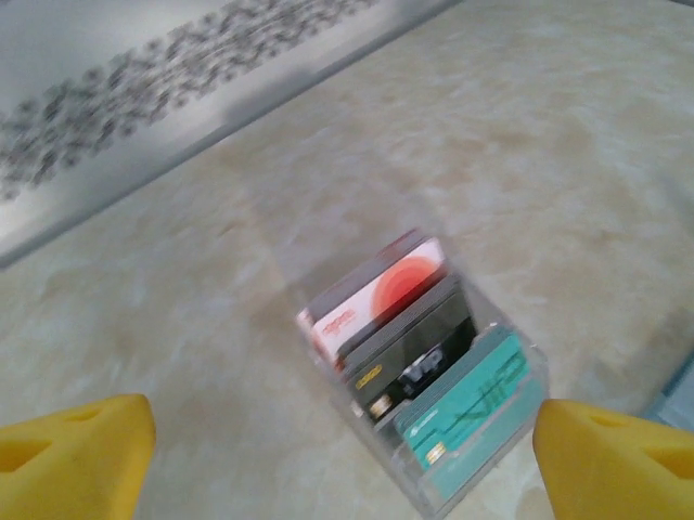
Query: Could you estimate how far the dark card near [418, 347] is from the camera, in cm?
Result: ~24.3 cm
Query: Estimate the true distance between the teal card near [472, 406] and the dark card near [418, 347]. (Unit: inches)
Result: ~1.7 in
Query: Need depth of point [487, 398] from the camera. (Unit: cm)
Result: ~24.0 cm
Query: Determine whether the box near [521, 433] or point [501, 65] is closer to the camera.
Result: the box near [521, 433]
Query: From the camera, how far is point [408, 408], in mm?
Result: ~226 mm
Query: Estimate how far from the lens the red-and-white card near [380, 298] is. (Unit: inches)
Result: ~9.6 in
